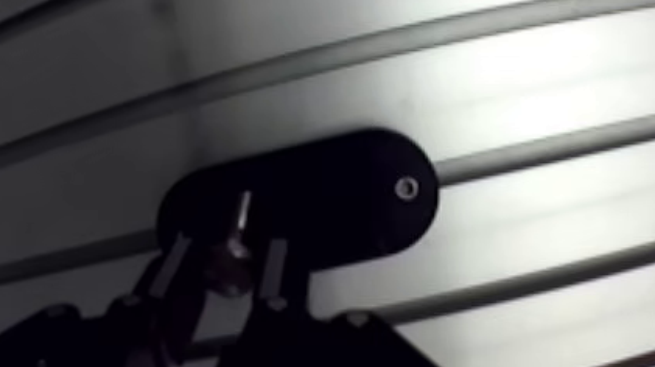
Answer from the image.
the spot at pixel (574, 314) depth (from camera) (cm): 22.0
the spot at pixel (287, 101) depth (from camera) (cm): 21.2
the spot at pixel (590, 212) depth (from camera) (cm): 21.1
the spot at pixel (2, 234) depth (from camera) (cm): 23.3
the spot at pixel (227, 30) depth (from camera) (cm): 20.8
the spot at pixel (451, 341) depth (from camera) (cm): 22.6
